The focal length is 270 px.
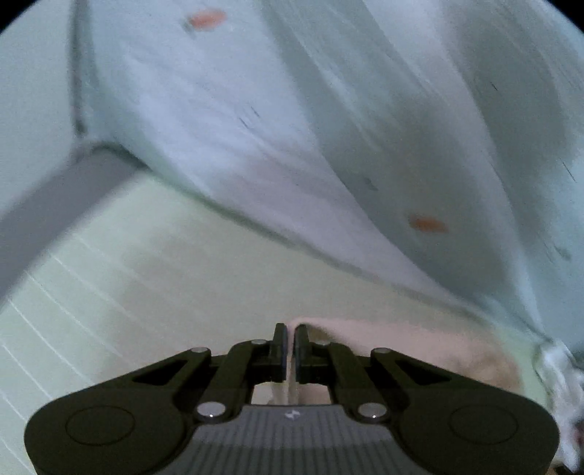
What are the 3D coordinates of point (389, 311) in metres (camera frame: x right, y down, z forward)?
(0.145, 0.069, 0.389)

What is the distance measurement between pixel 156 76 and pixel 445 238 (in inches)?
20.33

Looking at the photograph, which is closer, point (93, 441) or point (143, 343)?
point (93, 441)

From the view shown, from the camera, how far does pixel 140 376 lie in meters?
0.072

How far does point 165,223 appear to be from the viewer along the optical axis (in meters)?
0.356

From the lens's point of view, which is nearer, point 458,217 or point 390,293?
point 458,217

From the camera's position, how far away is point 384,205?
1.289 ft

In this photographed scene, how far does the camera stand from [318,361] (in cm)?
9.8

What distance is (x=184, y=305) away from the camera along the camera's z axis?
0.290 meters

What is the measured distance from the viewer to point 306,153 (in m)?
0.372

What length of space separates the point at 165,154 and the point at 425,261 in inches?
18.16

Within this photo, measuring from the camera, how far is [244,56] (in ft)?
0.937

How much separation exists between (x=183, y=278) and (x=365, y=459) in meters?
0.308

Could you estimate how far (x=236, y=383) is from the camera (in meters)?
0.071

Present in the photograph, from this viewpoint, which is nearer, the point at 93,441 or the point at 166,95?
the point at 93,441

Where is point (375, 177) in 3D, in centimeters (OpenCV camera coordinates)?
(11.9, -12.6, 36.8)

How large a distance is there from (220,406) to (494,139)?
0.408 meters
